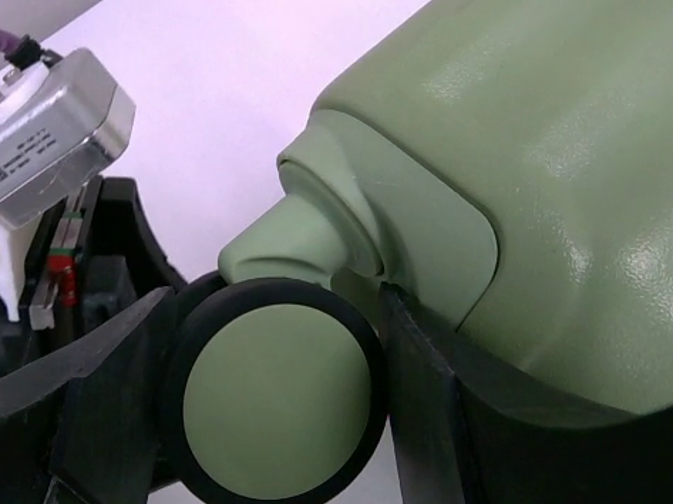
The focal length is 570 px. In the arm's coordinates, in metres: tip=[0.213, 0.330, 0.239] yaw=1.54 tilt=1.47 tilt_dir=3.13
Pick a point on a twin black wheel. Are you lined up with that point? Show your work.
Twin black wheel: pixel (273, 396)
Spot straight below the gripper: (275, 297)
Offset right in the image ≈ 0.002 m
Offset up in the image ≈ -0.029 m
Image right, in the arm's axes = (cos(yaw), sin(yaw)) = (cos(1.54), sin(1.54)) = (0.031, 1.000)
Image up, in the arm's axes = (-sin(yaw), cos(yaw)) = (-1.000, 0.031)
Move = offset right × image right + offset up × image up = 0.002 × (0.031, 1.000) + (-0.029) × (-1.000, 0.031) = (0.029, 0.001) m
Target = tip + move = (0.213, 0.330) + (0.029, 0.001) = (0.242, 0.331) m
Distance to move = √(0.029² + 0.001²) = 0.029 m
Lined up (within 0.02 m)? 0.029 ≥ 0.02, so no
